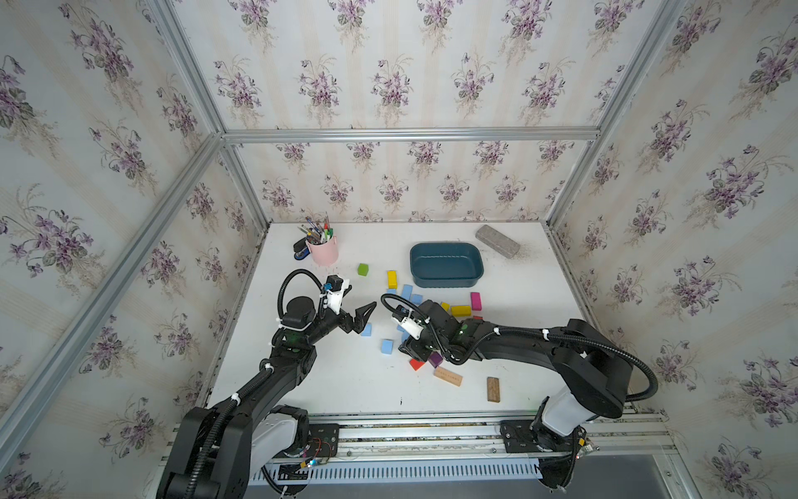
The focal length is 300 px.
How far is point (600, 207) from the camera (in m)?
1.002
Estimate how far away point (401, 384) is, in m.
0.836
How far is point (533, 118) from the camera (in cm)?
96.3
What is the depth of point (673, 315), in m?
0.753
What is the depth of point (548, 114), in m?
0.949
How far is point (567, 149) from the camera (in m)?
1.037
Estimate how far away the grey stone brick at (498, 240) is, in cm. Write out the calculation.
Physical size ≈ 16.5 cm
Endpoints: (479, 229), (518, 252)
Apparent size = √((518 − 479)² + (252 − 229)²) = 45 px
Distance = focal length × physical size / apparent size = 300 × 16.5 / 45 = 110.0 cm
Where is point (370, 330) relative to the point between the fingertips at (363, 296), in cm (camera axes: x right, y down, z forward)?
1.0, 12.1, 10.6
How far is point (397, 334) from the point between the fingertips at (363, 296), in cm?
19.0
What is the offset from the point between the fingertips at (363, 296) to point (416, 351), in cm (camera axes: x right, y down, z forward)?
13.9, 13.1, -5.5
